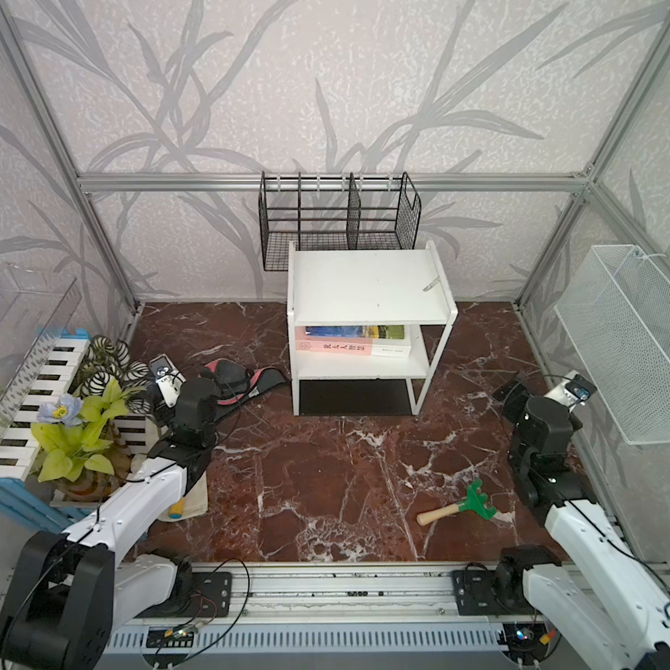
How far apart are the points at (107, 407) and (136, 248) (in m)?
0.557
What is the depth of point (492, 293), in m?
1.268
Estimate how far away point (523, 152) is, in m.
0.936
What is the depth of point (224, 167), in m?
0.961
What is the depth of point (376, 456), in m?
0.926
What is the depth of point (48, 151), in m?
0.885
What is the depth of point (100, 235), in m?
1.053
